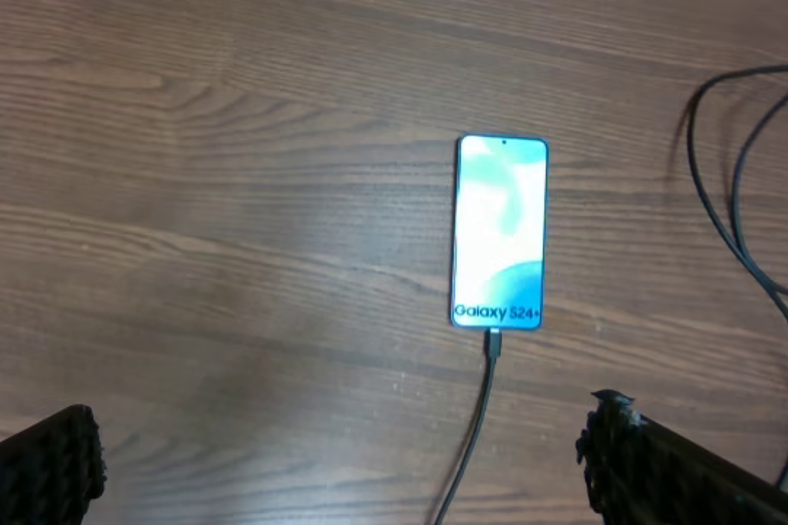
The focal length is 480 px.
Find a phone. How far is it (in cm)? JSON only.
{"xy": [499, 210], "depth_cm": 38.3}
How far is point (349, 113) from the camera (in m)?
0.386
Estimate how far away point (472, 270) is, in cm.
38.2
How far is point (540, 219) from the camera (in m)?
0.385
